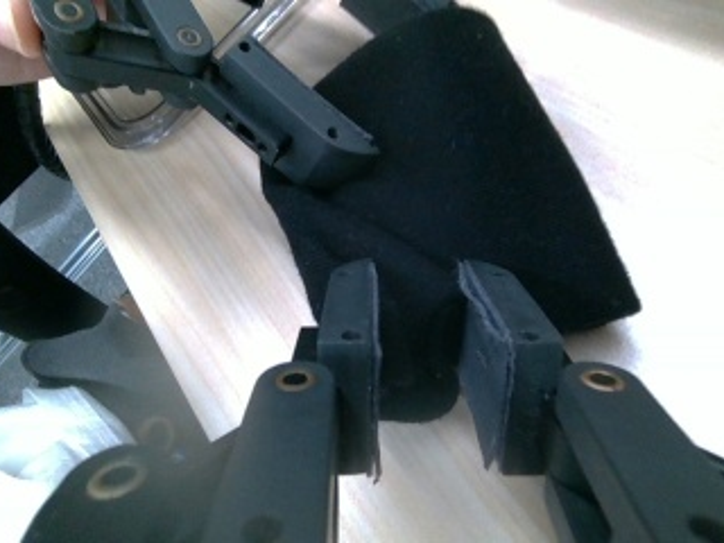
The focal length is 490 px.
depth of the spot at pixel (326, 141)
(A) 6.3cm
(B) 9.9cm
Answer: B
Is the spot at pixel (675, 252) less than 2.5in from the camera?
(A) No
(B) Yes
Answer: A
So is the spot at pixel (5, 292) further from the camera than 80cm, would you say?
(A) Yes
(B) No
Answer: B
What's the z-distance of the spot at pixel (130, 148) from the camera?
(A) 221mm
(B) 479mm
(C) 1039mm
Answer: A
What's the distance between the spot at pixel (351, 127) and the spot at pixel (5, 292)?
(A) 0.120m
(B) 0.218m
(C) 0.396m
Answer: C
